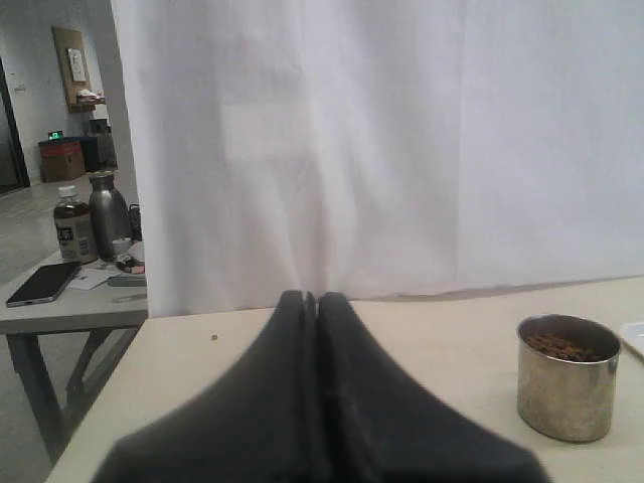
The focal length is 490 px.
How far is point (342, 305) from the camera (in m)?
0.108
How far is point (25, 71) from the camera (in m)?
4.374
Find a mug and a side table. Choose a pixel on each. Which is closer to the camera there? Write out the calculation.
Mug: at (566, 393), depth ~ 41.3 cm
Side table: at (60, 303), depth ~ 81.8 cm
Comparison: 41.3 < 81.8
Closer to the camera: mug
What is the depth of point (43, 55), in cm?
453.8
